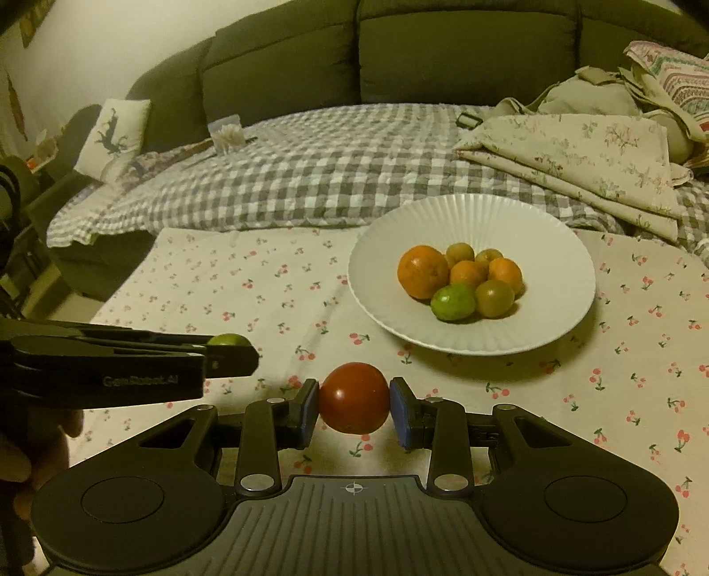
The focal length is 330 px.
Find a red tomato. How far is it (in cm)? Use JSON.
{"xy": [355, 398], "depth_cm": 13.3}
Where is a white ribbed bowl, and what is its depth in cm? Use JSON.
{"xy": [554, 248], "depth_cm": 25.9}
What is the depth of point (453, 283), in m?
0.241
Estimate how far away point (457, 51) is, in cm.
58.3
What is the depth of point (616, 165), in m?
0.309
